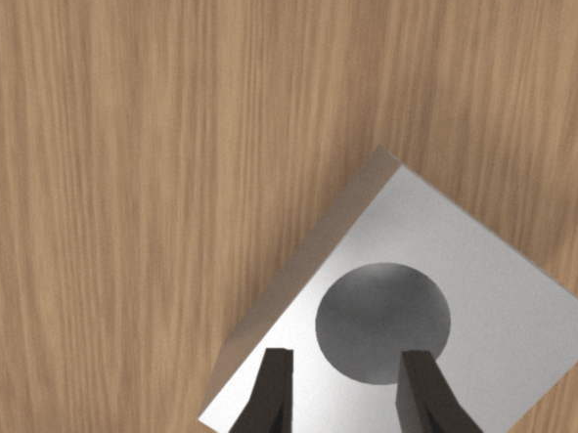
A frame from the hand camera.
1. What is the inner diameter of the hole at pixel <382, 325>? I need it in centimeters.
4.6
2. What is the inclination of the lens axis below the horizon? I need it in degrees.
74
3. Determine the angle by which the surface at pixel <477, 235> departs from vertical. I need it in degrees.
90
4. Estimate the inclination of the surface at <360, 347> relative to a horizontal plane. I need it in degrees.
90
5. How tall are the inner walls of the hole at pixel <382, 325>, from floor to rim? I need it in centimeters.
4.7
